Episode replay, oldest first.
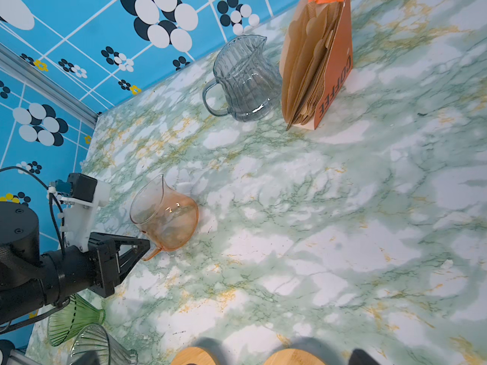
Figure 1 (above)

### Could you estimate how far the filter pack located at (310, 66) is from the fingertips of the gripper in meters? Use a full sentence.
The fingertips are 0.352 meters from the filter pack located at (310, 66).

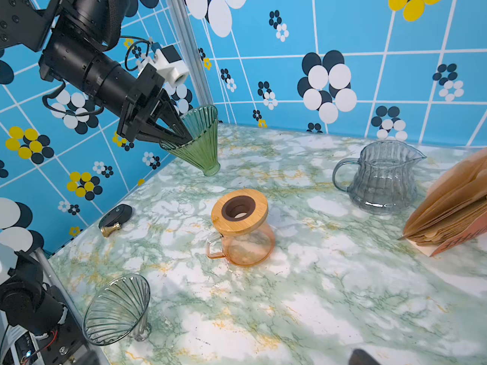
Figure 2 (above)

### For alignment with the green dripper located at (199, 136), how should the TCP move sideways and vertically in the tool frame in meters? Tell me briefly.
The move is 0.029 meters left and 0.027 meters up.

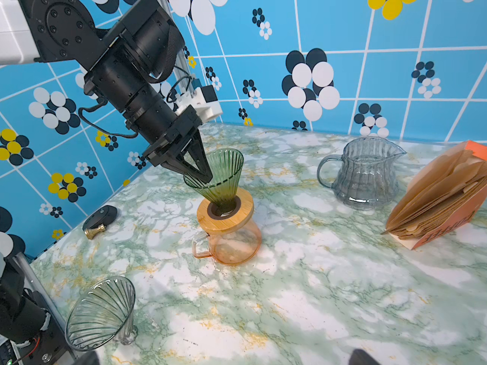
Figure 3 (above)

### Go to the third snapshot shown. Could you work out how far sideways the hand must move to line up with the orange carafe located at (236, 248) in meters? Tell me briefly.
About 0.030 meters right, I think.

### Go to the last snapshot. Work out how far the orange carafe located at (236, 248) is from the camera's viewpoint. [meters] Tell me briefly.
It's roughly 0.485 meters from the lens.

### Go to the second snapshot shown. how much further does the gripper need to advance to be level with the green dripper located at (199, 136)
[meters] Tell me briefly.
That'd be 0.298 meters.

